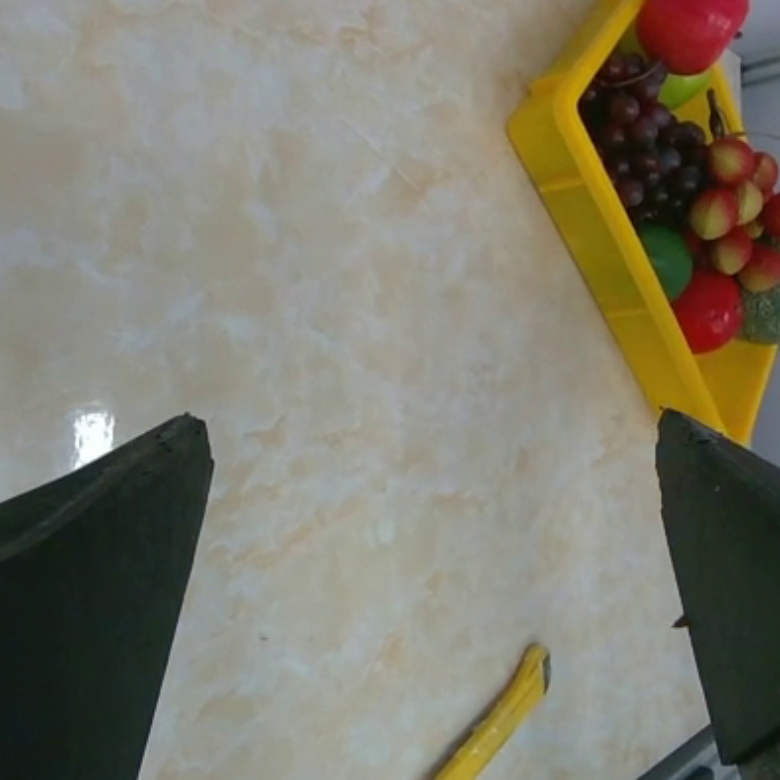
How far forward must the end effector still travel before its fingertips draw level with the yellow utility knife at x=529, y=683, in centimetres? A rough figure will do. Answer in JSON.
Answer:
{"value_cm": 7}
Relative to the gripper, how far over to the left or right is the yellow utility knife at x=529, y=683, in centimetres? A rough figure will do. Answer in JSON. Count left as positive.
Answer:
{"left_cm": -7}
